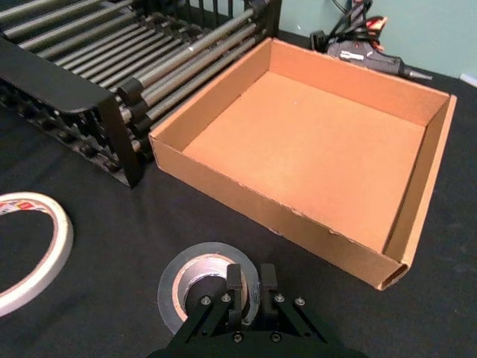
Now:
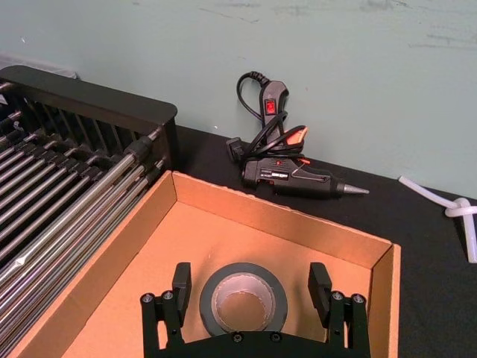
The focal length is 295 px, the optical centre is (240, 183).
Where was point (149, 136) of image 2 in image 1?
[265, 1]
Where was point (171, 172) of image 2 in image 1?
[271, 39]
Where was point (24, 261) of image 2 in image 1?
[190, 50]
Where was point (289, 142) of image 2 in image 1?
[369, 26]
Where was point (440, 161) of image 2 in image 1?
out of view
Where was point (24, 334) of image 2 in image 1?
[182, 105]
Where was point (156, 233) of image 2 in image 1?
[253, 87]
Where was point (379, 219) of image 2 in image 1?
hidden
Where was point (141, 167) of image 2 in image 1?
[253, 26]
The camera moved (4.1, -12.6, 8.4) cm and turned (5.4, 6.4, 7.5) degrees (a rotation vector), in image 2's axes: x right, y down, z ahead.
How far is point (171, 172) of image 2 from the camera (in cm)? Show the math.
Same point in image 1: (271, 39)
Lens distortion: small
Corrected for the turn = (271, 39) rotated by (-5.4, -6.4, -7.5) degrees = (221, 72)
Disparity in y = 72 - 172 = -100 px
Pixels from centre = 72 - 183 = -111 px
Depth = (focal length * move down - pixels from centre * move ahead) / disparity = (295 * (-12.6) - (-111) * 8.4) / (-100) = (-3717 - (-932.4)) / (-100) = -2784.6 / (-100) = 27.8 cm
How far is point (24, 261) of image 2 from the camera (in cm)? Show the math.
Same point in image 1: (190, 50)
Lens distortion: small
Corrected for the turn = (190, 50) rotated by (-5.4, -6.4, -7.5) degrees = (143, 89)
Disparity in y = 89 - 261 = -172 px
Pixels from centre = 89 - 183 = -94 px
Depth = (focal length * move down - pixels from centre * move ahead) / disparity = (295 * (-12.6) - (-94) * 8.4) / (-172) = (-3717 - (-789.6)) / (-172) = -2927.4 / (-172) = 17.0 cm
